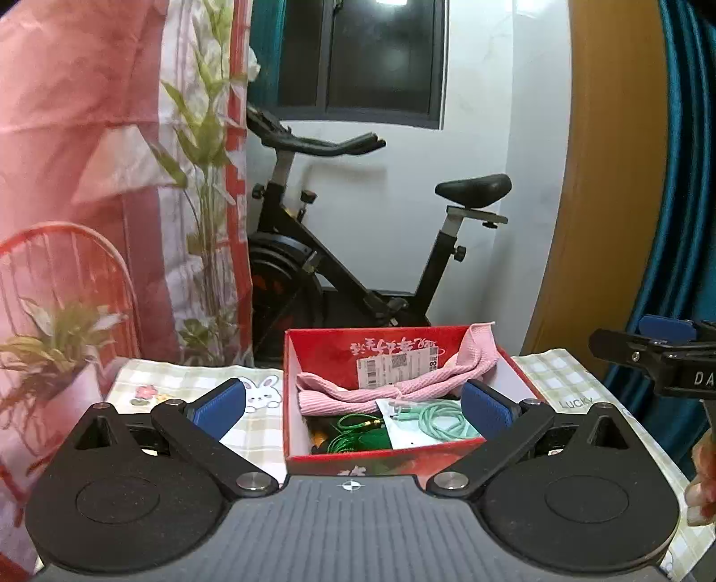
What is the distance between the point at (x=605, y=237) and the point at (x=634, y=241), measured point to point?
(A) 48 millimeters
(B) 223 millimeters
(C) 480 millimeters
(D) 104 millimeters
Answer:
D
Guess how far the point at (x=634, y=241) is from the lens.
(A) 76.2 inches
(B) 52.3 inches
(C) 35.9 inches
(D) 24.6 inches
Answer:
D
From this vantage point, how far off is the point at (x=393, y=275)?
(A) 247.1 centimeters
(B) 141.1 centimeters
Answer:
B
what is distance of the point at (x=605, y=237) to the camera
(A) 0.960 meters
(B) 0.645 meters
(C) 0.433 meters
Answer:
B
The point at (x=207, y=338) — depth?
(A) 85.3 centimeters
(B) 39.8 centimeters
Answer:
A
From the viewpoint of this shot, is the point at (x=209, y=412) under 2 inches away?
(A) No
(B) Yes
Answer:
A
